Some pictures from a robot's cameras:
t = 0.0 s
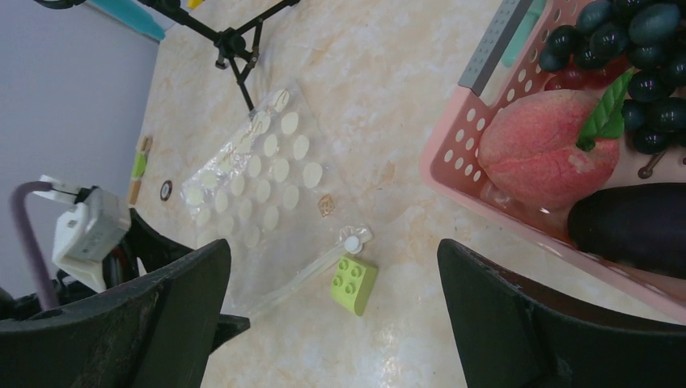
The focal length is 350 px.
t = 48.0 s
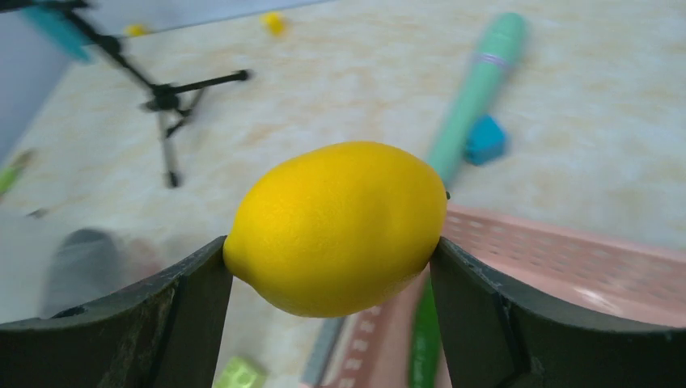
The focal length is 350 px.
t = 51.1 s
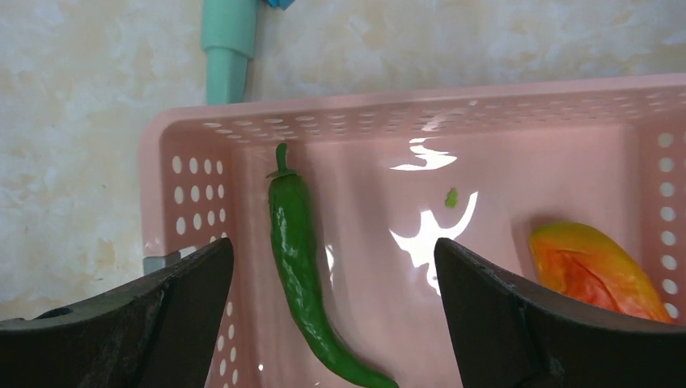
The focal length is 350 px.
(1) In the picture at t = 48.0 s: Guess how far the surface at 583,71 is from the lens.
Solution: 0.349 m
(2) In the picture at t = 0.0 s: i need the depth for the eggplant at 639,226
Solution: 0.180 m
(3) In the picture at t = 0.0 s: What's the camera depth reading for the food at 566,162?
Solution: 0.188 m
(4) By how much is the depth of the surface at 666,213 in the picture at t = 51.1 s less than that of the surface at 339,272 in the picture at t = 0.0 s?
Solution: 0.122 m
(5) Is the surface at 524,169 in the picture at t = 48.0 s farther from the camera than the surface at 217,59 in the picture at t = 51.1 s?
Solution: yes
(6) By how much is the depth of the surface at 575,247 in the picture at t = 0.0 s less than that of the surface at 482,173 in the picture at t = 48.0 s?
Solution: 0.119 m
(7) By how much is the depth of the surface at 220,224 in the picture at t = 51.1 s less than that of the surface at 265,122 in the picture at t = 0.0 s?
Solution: 0.266 m
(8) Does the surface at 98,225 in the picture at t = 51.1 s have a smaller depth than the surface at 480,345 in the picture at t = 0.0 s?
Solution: no
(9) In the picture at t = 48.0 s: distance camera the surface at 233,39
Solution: 0.586 m
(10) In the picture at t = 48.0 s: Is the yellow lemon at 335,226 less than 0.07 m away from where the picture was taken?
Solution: no
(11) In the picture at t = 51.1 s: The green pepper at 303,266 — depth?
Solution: 0.211 m
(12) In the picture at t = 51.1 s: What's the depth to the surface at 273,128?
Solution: 0.185 m
